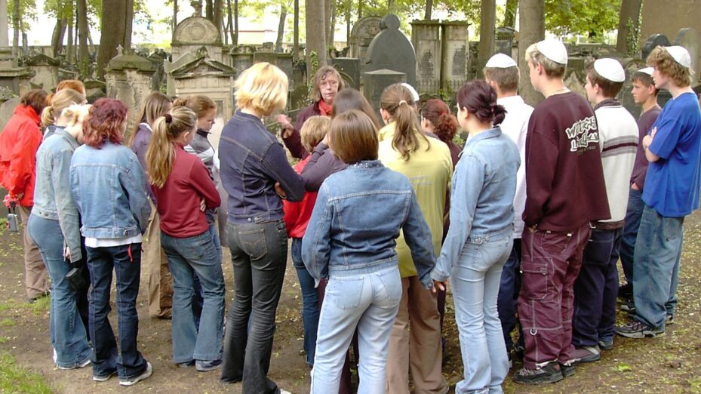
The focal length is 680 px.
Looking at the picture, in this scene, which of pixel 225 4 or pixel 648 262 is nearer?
pixel 648 262

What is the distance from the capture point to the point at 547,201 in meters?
4.18

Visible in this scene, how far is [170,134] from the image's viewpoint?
4.55 metres

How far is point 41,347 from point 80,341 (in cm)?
62

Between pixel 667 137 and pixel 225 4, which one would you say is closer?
pixel 667 137

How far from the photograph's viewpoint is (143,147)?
5.29 metres

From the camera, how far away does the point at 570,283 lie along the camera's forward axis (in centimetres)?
443

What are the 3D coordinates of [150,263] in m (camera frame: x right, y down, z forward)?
(-1.70, 0.57, 5.79)

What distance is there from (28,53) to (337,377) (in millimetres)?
41733

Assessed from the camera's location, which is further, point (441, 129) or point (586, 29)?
point (586, 29)

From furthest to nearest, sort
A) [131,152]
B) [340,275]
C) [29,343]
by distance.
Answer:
1. [29,343]
2. [131,152]
3. [340,275]

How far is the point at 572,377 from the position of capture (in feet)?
14.7

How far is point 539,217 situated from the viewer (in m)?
4.21

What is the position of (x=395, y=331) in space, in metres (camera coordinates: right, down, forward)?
(0.27, 0.80, 4.04)

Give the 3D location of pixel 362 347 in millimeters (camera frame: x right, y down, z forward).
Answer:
(65, 807, 3650)

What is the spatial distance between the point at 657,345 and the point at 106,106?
4178 millimetres

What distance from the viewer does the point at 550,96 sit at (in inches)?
165

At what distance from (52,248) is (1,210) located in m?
5.13

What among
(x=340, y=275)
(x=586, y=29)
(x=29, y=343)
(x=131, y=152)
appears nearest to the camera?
(x=340, y=275)

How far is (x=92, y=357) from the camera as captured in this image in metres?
4.72

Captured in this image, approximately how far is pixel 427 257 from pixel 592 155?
53.2 inches

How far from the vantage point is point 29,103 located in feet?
20.3

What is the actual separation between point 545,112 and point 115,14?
13479mm
